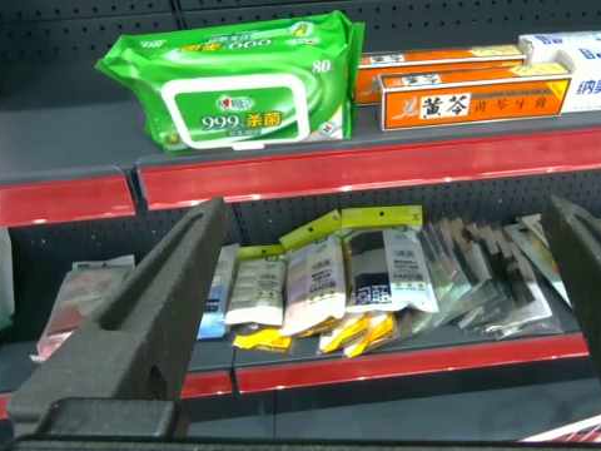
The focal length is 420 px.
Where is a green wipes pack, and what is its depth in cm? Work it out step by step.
Location: (242, 87)
Opposite edges: (139, 98), (356, 73)
Size in the image = sqrt((356 - 139)**2 + (98 - 73)**2) = 218 px
Physical size ~ 18.3 cm
Depth = focal length * physical size / size in the image = 420 * 18.3 / 218 = 35.3 cm
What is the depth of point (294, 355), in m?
0.698
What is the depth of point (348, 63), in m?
0.349
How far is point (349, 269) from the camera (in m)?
0.719
